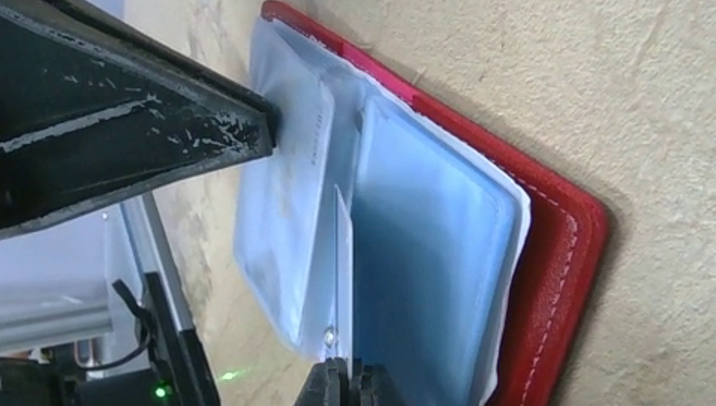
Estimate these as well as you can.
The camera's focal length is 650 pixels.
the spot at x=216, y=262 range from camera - 344mm
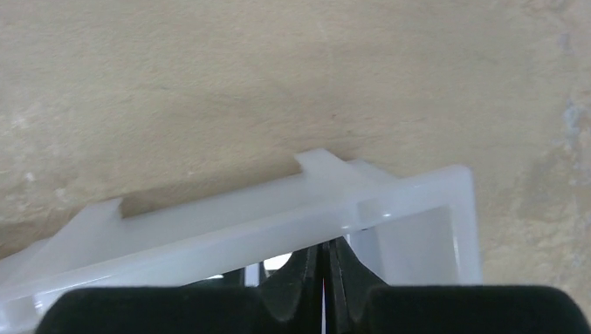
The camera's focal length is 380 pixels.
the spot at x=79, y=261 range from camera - 121mm
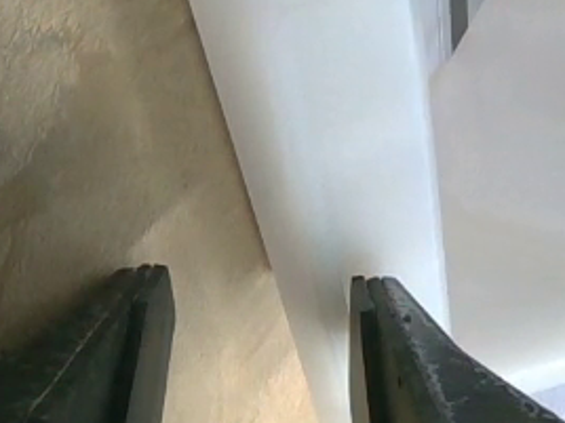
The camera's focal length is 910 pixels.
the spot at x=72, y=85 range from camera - 128mm
